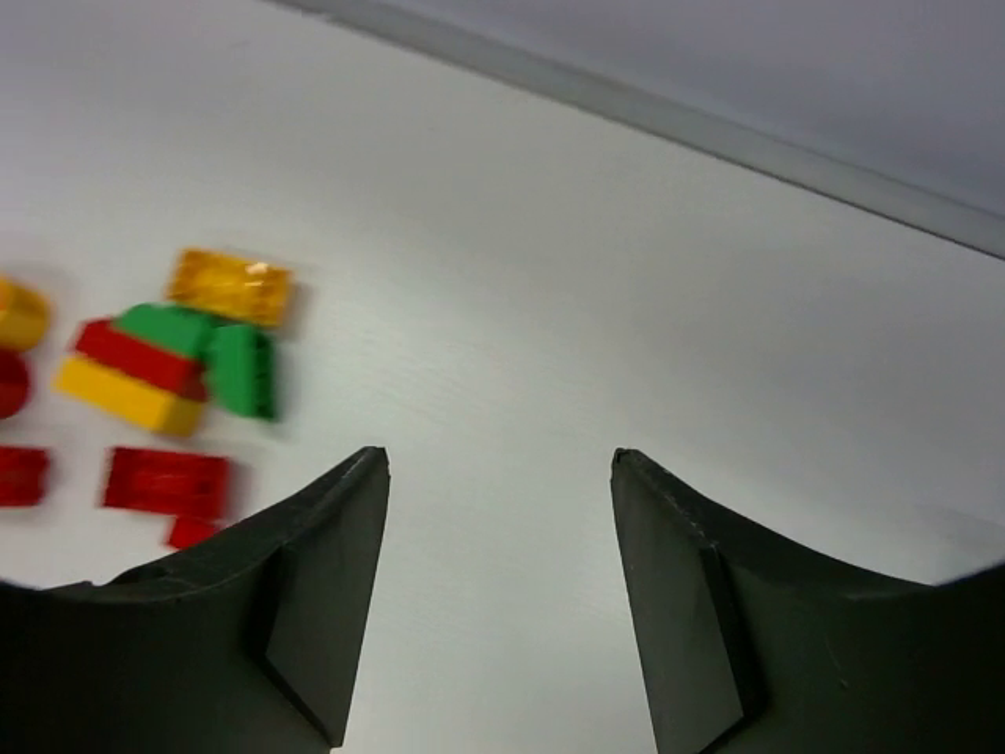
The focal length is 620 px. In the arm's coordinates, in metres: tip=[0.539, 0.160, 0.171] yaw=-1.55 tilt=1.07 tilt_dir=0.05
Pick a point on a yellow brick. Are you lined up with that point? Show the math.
Yellow brick: pixel (88, 380)
Where the gripper would land, going straight down: (518, 488)
Offset right in the image ≈ -0.212 m
Offset up in the image ≈ 0.050 m
Image right, in the arm's axes = (cos(yaw), sin(yaw)) = (cos(-1.55), sin(-1.55)) = (0.021, -1.000)
Image up, in the arm's axes = (-sin(yaw), cos(yaw)) = (1.000, 0.021)
Move = offset right × image right + offset up × image up = -0.212 × (0.021, -1.000) + 0.050 × (1.000, 0.021) = (0.046, 0.213) m
Goal = tip + move = (0.539, 0.160) + (0.046, 0.213) = (0.585, 0.373) m
Distance to move = √(0.046² + 0.213²) = 0.218 m
Lined up (within 0.02 m)? 0.218 ≥ 0.02, so no
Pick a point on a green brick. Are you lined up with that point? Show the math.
Green brick: pixel (176, 329)
Where the gripper would land, going straight down: (518, 488)
Offset right in the image ≈ -0.169 m
Offset up in the image ≈ 0.077 m
Image right, in the arm's axes = (cos(yaw), sin(yaw)) = (cos(-1.55), sin(-1.55)) = (0.021, -1.000)
Image up, in the arm's axes = (-sin(yaw), cos(yaw)) = (1.000, 0.021)
Move = offset right × image right + offset up × image up = -0.169 × (0.021, -1.000) + 0.077 × (1.000, 0.021) = (0.073, 0.171) m
Goal = tip + move = (0.539, 0.160) + (0.073, 0.171) = (0.612, 0.331) m
Distance to move = √(0.073² + 0.171²) = 0.186 m
Lined up (within 0.02 m)? 0.186 ≥ 0.02, so no
